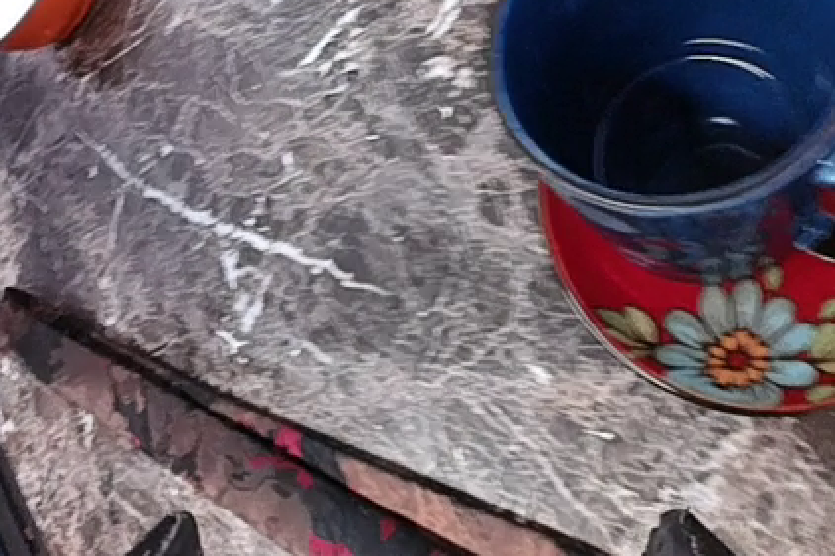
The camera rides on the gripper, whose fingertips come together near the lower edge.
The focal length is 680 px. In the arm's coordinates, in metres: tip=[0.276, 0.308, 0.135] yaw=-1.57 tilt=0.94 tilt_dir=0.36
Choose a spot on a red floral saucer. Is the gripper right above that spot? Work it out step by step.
Red floral saucer: pixel (810, 335)
Going straight down, the gripper lands at: (602, 509)
Error right in the image ≈ 0.071 m
Error up in the image ≈ 0.045 m
Image right, in the arm's axes = (cos(yaw), sin(yaw)) = (cos(-1.57), sin(-1.57)) = (0.001, -1.000)
Image up, in the arm's axes = (-sin(yaw), cos(yaw)) = (1.000, 0.001)
Move = error right × image right + error up × image up = 0.071 × (0.001, -1.000) + 0.045 × (1.000, 0.001) = (0.045, -0.071) m
New position = tip + move = (0.276, 0.308) + (0.045, -0.071) = (0.321, 0.237) m
Length of the move = √(0.045² + (-0.071)²) = 0.084 m
Lined up (within 0.02 m)? 0.084 ≥ 0.02, so no
